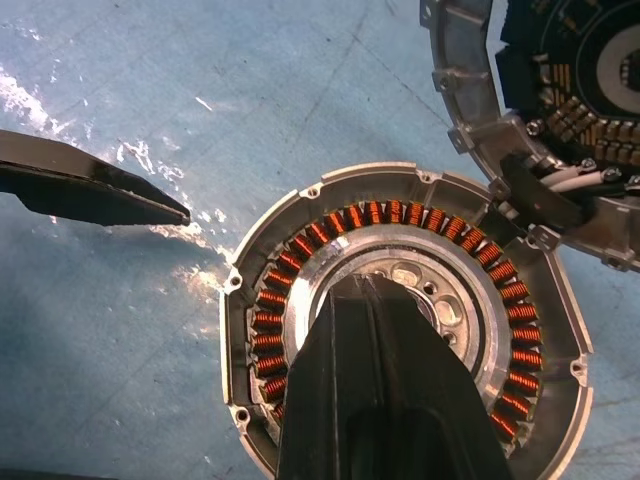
Q: Depth reading at the spot at pixel (87, 100) (centimetres)?
A: 18.1
Q: Tell me the distance from the camera to the spot at pixel (479, 246). Measure in centimetres.
A: 12.2
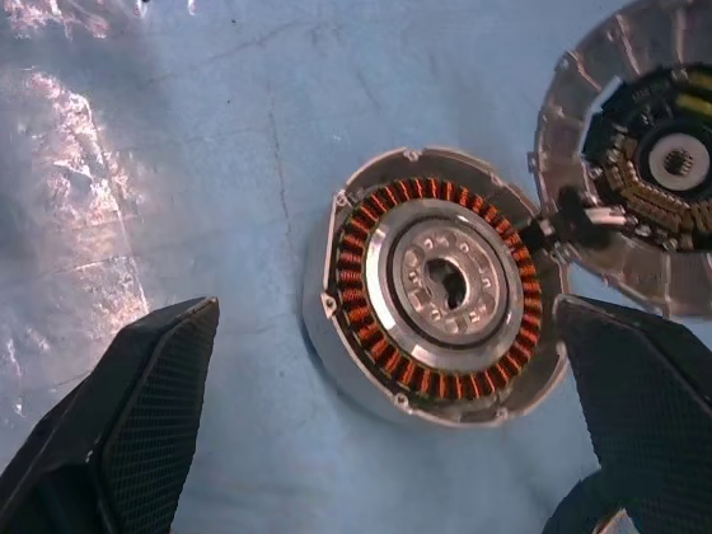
Q: Depth reading at the spot at pixel (549, 284) (centimetres)?
A: 19.2
Q: Tell me the distance from the camera to the spot at pixel (622, 212). Measure in centimetres.
A: 16.2
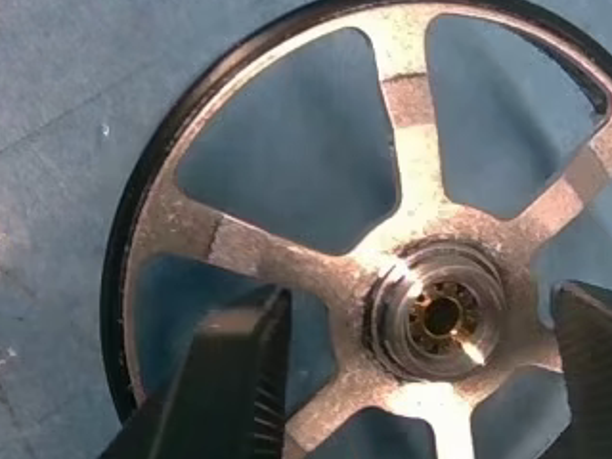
Q: Depth reading at the spot at pixel (356, 152) (centimetres)?
A: 13.1
Q: Tell me the distance from the camera to the spot at pixel (85, 222). Measure in centimetres.
A: 12.0
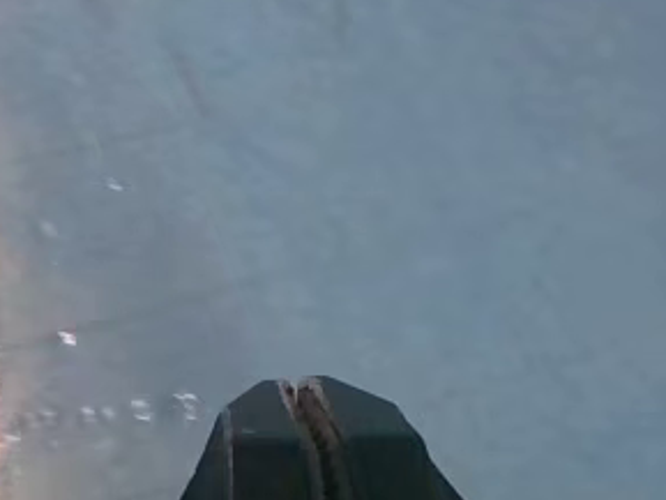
Q: Depth reading at the spot at pixel (201, 123) (centimetres)?
A: 21.3
Q: Tell me the distance from the camera to the spot at pixel (67, 381). Measure in centimetres.
A: 17.3
